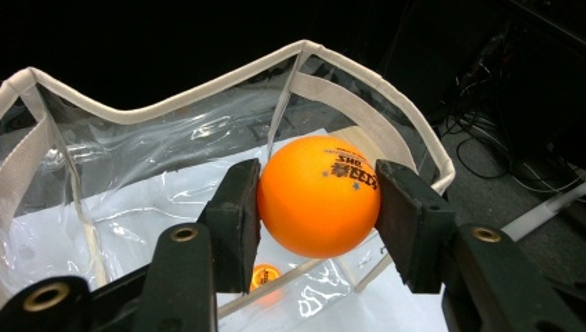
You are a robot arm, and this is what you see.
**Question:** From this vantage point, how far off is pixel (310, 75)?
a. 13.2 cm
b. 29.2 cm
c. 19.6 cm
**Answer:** b. 29.2 cm

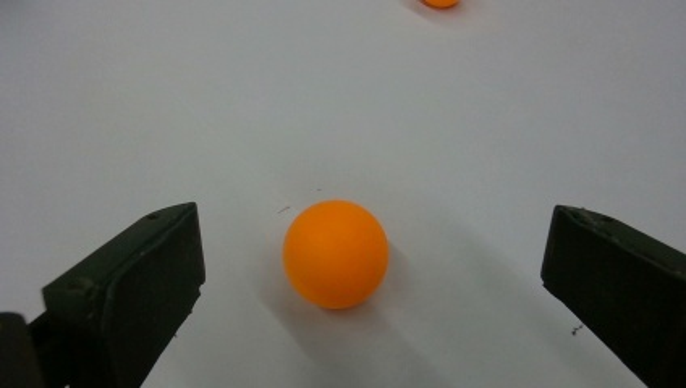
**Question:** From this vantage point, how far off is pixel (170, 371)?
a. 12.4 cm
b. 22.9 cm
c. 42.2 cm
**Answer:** a. 12.4 cm

